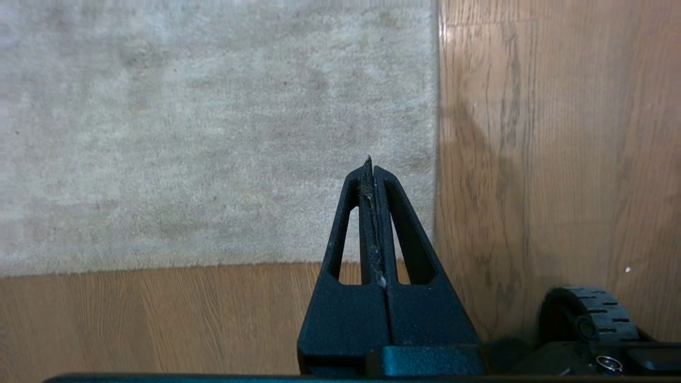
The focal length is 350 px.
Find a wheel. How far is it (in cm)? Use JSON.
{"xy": [582, 315], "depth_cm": 46.6}
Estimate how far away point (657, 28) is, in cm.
47.7
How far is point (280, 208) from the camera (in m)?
0.539
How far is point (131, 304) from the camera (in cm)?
59.9
